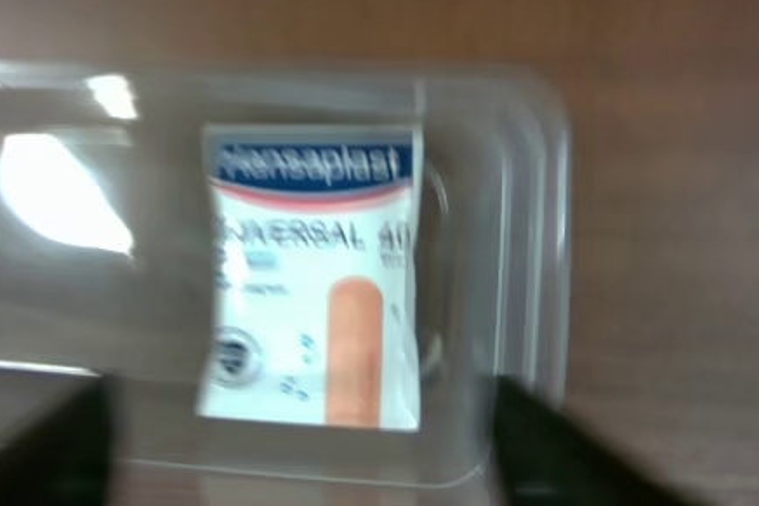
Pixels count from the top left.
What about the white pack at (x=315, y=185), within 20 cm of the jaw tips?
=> Yes
